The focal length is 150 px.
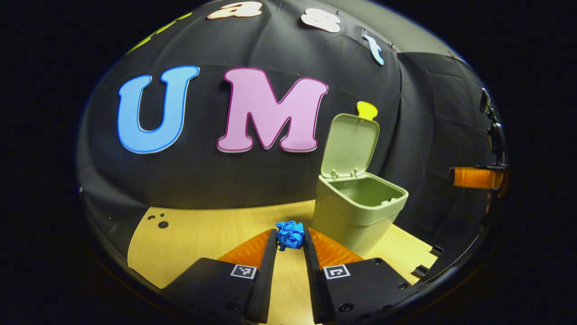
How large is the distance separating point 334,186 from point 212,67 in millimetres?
548

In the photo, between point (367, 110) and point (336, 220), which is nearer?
point (336, 220)

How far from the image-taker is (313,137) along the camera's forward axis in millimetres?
516

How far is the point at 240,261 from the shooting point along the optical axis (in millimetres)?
74

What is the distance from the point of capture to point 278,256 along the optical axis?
1.170 ft

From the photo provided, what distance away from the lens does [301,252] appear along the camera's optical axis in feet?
1.244

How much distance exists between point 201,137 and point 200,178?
163 millimetres

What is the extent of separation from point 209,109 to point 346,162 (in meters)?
0.436

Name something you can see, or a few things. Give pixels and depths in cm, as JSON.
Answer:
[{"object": "bin", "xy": [356, 212], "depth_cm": 23.5}, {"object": "tabletop", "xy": [203, 234], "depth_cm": 38.2}]

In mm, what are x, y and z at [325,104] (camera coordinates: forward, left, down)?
(483, -134, -263)

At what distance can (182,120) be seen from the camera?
0.309m

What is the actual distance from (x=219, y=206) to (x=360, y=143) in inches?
22.28

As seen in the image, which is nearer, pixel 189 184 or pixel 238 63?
pixel 238 63

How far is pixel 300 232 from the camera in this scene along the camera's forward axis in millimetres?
131

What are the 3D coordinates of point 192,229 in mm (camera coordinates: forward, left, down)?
(389, 352, 263)

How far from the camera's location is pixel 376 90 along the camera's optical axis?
1.799 feet

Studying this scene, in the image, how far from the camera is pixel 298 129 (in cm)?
48.1

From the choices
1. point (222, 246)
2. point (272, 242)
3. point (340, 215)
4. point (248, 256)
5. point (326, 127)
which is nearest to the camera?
point (248, 256)
